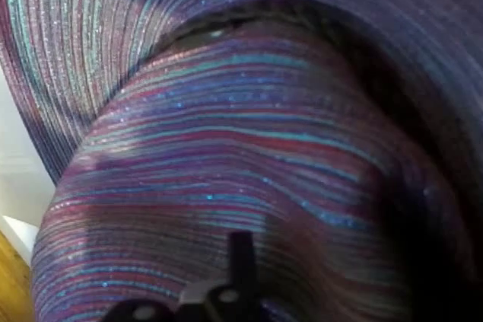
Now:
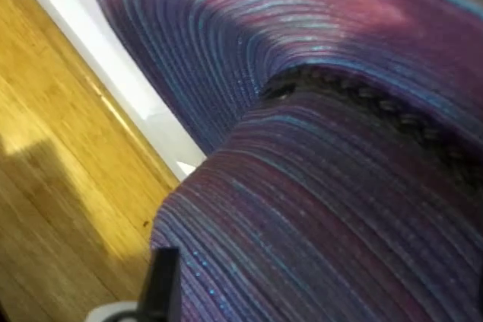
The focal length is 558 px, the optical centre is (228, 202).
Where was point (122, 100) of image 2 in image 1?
out of view
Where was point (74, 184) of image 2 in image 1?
out of view
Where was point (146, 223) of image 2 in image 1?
out of view
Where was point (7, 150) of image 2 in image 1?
out of view
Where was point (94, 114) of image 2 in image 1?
out of view
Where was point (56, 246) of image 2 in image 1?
out of view
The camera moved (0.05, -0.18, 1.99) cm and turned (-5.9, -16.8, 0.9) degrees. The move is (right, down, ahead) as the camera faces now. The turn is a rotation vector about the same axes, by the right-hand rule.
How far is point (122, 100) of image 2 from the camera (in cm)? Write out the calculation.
Match in image 1: out of view, so can't triangulate
Depth by eye ≈ 122.9 cm
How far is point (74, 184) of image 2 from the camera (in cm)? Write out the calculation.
Match in image 1: out of view, so can't triangulate
Depth by eye ≈ 130.1 cm
